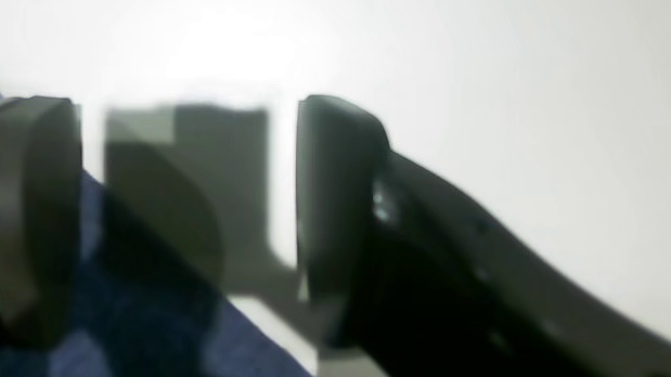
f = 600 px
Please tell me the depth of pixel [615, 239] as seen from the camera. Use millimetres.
around 119mm
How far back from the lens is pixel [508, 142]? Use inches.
around 4.4in
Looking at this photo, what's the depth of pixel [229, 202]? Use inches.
around 4.2in
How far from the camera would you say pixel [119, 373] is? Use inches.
around 4.1in
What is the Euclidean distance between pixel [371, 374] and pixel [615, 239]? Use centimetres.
around 5.0cm
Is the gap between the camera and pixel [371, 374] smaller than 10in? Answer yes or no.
yes
